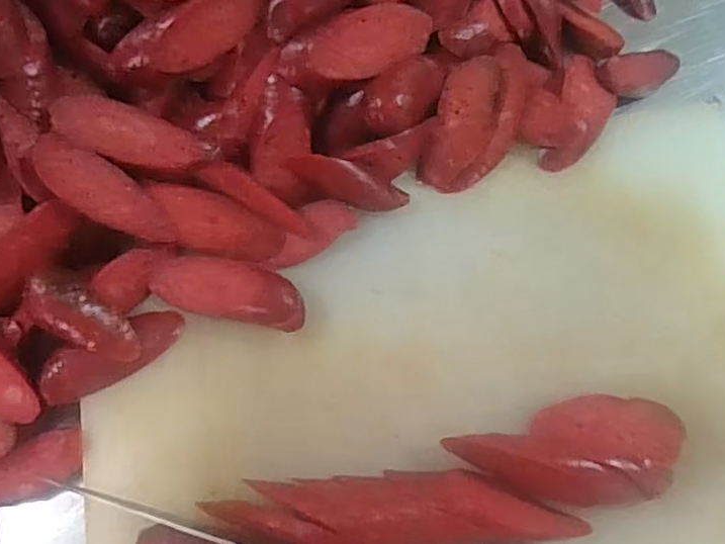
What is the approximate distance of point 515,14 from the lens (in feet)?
1.41

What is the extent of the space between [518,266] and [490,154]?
0.243 feet

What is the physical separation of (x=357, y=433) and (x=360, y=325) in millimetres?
63

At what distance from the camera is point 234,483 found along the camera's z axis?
1.130ft

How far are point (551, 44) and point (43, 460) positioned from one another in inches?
16.68

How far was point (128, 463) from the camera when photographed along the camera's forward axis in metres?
0.34

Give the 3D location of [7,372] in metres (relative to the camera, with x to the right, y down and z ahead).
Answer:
(-0.194, 0.055, 0.337)

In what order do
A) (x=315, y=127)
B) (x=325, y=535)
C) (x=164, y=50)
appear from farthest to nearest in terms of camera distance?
(x=315, y=127) > (x=164, y=50) > (x=325, y=535)

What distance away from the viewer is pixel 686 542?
348mm

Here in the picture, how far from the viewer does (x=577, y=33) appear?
455 millimetres

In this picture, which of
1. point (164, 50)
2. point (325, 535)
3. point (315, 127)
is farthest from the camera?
point (315, 127)

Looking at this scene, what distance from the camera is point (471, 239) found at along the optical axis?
0.39m

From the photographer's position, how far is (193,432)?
35.2 centimetres

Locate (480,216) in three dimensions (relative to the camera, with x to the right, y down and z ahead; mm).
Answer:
(75, -35, 397)

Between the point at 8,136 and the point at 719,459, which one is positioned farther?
the point at 719,459

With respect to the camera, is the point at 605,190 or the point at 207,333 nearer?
the point at 207,333

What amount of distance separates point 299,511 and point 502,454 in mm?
107

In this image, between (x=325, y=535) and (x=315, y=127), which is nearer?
(x=325, y=535)

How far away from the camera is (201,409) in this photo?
357mm

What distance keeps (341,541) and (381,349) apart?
10.9 cm

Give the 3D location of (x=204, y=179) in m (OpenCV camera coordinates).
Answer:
(-0.092, -0.054, 0.362)

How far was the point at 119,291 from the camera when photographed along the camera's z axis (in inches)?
14.18

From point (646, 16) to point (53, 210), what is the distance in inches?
17.54
